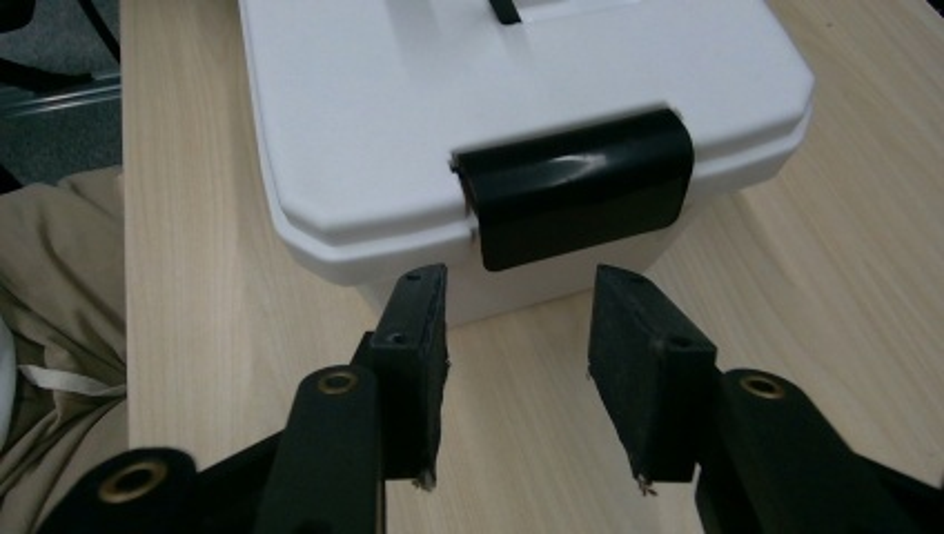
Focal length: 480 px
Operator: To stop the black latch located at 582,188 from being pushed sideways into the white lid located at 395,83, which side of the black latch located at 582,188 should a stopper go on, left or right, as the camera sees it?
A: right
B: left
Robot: B
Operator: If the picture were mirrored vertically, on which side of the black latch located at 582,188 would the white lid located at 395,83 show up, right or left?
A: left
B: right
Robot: A
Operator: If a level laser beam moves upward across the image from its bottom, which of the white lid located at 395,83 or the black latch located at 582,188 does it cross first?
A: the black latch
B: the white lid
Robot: A
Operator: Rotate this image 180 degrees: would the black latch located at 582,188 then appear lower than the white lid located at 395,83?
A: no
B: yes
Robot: A
